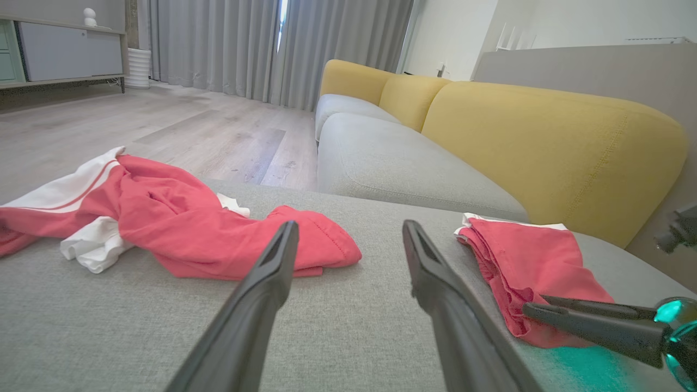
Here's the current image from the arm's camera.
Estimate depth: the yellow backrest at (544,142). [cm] Measured from the camera, the yellow backrest at (544,142) is 78.1 centimeters away.
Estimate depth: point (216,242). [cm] Measured from the camera, point (216,242) is 21.5 centimeters away.
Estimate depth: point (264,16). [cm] Measured from the camera, point (264,16) is 301.8 centimeters away.
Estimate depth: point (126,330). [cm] Measured from the camera, point (126,330) is 17.1 centimeters away.
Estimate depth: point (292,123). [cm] Measured from the camera, point (292,123) is 258.3 centimeters away.
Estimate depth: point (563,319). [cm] Measured from the camera, point (563,319) is 20.4 centimeters away.
